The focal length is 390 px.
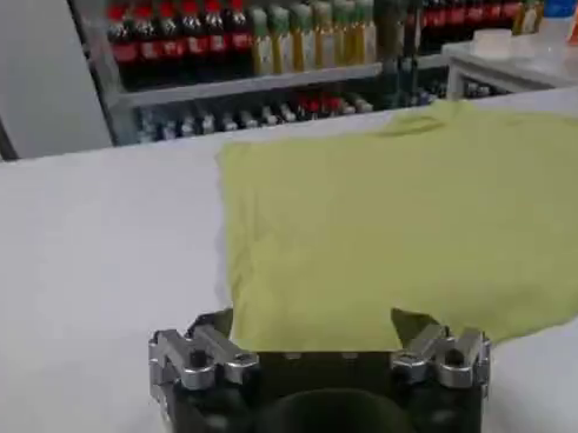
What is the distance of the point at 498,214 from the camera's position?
0.370 metres

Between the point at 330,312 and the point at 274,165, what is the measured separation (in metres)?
0.276

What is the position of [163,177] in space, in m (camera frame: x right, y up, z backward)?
(-0.166, 0.052, -0.513)

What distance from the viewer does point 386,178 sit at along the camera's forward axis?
458 mm

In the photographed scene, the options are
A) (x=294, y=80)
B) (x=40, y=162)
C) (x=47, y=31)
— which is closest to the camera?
(x=40, y=162)

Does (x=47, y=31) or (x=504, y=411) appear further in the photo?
(x=47, y=31)

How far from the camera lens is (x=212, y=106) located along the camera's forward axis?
150.6 centimetres

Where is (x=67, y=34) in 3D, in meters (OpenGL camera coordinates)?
(-0.921, 0.756, -1.617)

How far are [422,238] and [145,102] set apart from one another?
1.139 metres

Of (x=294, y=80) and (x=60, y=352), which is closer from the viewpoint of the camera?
(x=60, y=352)

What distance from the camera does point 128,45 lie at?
1.188m

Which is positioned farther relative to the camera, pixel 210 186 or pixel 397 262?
pixel 210 186

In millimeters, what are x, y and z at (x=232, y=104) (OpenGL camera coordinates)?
(-221, 439, -1524)

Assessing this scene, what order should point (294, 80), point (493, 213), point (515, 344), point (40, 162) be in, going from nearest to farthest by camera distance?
point (515, 344) < point (493, 213) < point (40, 162) < point (294, 80)

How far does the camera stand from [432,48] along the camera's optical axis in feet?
4.468

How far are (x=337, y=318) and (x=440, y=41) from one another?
4.626ft

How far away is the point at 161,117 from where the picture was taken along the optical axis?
148.6 centimetres

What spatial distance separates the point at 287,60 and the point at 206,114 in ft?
1.173

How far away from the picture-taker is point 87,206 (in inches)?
18.12

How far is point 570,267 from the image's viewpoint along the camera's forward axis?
11.60 inches

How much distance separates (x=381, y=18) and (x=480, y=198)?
3.592 feet

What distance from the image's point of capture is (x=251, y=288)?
0.999 feet

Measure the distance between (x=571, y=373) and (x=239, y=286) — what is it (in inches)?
8.91
